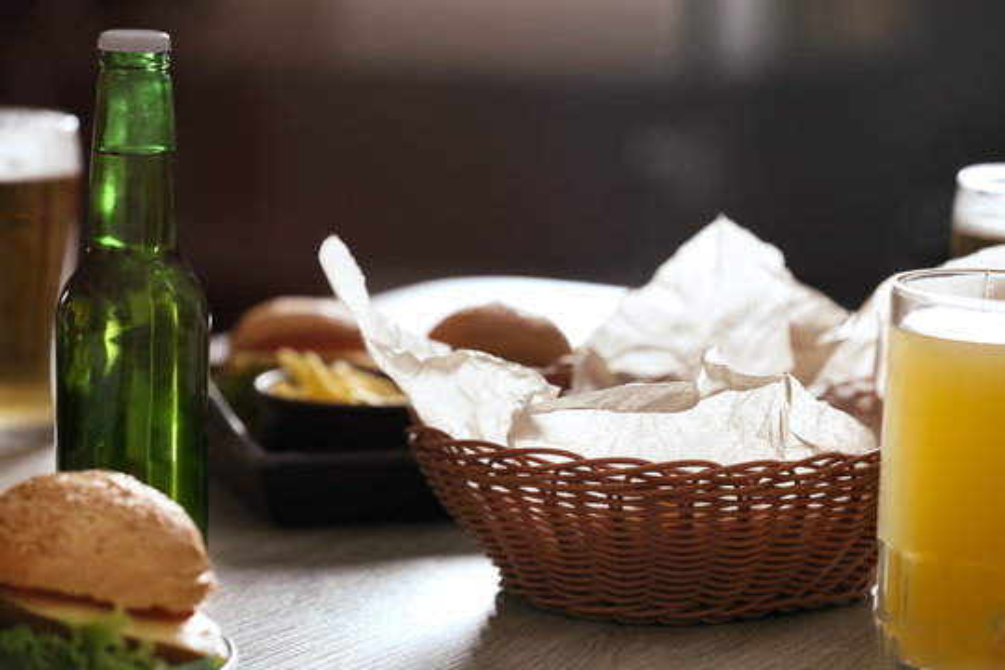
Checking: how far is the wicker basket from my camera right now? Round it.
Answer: 1.06 meters.
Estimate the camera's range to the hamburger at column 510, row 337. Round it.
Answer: 1.28 meters.
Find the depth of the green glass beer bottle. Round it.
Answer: 1.07 meters.
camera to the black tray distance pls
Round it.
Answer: 1.24 meters.
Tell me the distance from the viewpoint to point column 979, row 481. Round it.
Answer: 0.98 meters.
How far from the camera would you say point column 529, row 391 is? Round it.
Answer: 1.09 meters.
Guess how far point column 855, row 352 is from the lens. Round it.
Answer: 1.22 meters.
